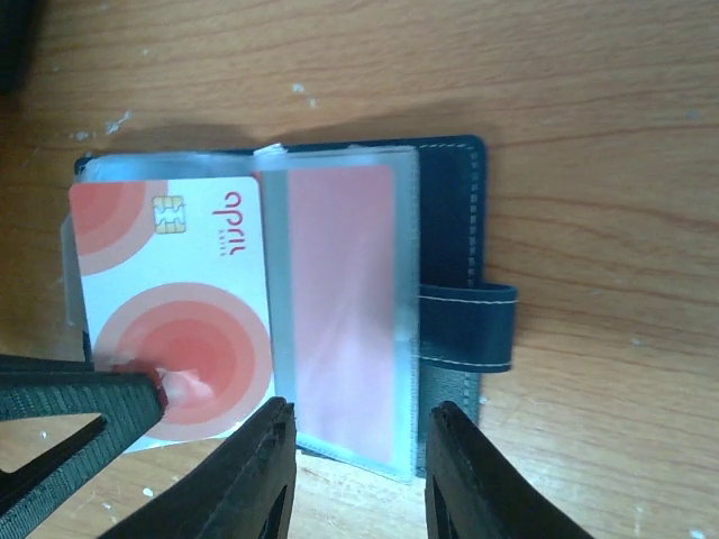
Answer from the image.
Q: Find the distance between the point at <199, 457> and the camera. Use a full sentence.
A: Along the camera's viewing axis, the point at <199, 457> is 6.8 in out.
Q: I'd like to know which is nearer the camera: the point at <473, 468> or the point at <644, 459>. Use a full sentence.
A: In this photo, of the point at <473, 468> and the point at <644, 459>, the one closer to the camera is the point at <473, 468>.
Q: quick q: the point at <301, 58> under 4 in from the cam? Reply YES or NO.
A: NO
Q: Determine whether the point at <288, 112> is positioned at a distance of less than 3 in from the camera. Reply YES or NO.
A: NO
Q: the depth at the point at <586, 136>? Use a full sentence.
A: The camera sees the point at <586, 136> at a depth of 4.5 in.
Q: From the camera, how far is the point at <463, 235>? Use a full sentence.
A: The point at <463, 235> lies at roughly 4.9 in from the camera.
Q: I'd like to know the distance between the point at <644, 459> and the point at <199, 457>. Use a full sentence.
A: The point at <644, 459> and the point at <199, 457> are 6.0 in apart.
